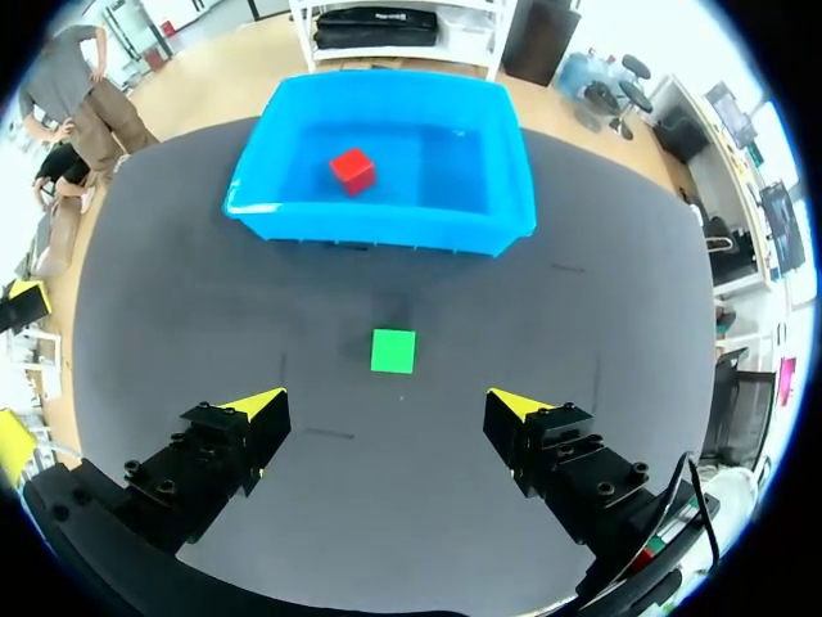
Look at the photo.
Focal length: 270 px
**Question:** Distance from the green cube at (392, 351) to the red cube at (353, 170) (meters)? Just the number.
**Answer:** 0.152

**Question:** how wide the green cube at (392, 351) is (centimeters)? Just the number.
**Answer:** 3.2

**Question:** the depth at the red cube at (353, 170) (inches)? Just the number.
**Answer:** 8.3

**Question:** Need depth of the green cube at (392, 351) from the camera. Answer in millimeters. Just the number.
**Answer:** 190

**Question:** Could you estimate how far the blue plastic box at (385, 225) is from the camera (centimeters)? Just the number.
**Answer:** 18.6

